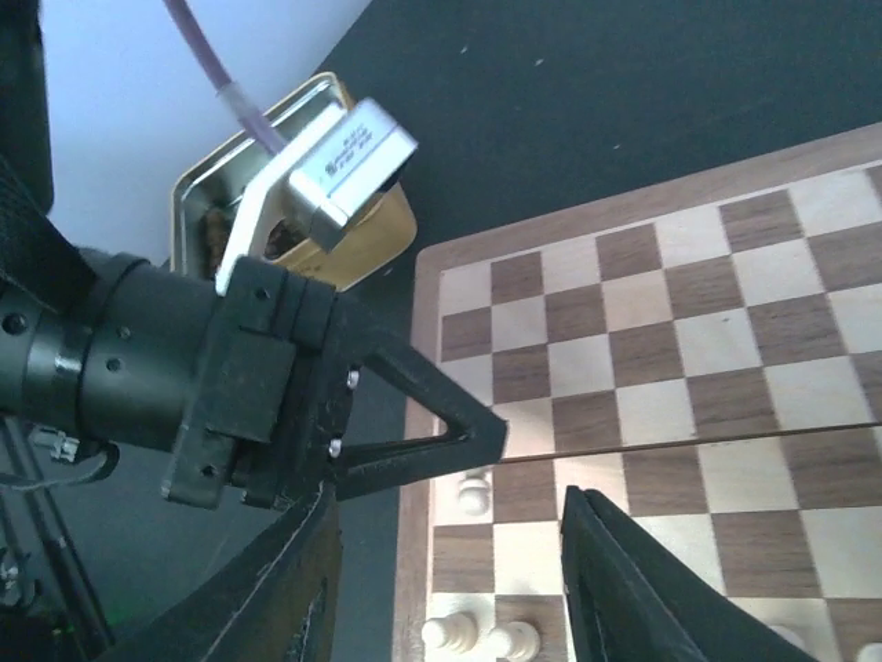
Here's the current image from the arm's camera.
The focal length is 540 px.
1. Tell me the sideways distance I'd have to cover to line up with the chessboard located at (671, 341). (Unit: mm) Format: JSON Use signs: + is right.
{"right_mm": 104}
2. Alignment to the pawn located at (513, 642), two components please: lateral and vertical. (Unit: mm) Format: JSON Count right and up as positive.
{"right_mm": 26, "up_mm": -122}
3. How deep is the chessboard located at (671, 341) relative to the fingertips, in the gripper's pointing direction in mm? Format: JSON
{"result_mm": 153}
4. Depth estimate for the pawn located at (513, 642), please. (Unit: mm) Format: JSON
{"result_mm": 202}
